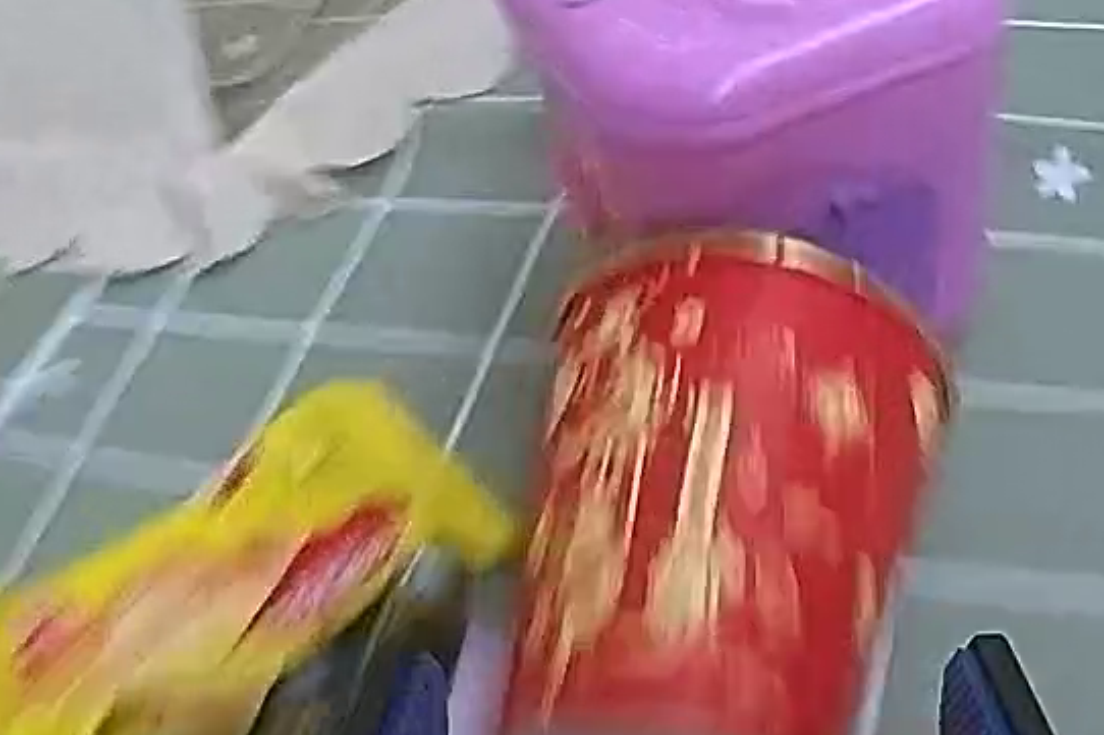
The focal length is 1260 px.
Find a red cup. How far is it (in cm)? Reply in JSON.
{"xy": [740, 436], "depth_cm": 18.9}
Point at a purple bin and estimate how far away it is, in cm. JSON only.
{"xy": [762, 41], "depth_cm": 20.2}
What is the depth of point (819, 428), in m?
0.192
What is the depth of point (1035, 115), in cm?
32.3
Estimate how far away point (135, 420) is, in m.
0.293
